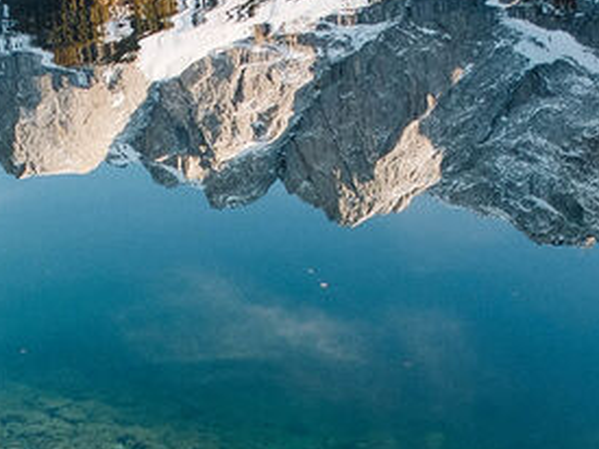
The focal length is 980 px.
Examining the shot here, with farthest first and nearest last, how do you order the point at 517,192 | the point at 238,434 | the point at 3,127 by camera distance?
1. the point at 3,127
2. the point at 517,192
3. the point at 238,434

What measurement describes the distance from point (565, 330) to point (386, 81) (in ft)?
33.3

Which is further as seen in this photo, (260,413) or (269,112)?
(269,112)

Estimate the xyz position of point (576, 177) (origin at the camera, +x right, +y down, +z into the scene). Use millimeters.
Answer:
(4970, -842, 17460)

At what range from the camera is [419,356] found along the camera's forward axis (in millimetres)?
13330

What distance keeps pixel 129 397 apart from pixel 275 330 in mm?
2632

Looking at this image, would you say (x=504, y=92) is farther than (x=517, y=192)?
Yes

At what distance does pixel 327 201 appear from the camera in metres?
18.7

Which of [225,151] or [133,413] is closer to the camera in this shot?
[133,413]

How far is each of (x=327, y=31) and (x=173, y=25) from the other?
4.22 metres

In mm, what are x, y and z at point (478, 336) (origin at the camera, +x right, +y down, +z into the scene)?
(2540, 1594, 13855)

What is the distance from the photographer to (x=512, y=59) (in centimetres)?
2241

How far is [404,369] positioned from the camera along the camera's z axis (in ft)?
42.6

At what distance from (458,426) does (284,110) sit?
518 inches

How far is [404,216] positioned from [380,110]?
5.20 meters

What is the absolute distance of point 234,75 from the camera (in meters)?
23.9

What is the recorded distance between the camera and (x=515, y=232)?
1684 cm

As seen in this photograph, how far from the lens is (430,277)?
1563 cm

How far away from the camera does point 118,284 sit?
51.7 feet

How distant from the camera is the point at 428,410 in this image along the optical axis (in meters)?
12.1

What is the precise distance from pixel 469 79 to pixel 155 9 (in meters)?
10.0

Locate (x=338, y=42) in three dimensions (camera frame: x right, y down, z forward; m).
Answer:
(1.00, -4.61, 24.69)

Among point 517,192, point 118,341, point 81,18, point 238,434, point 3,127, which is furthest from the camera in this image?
point 81,18
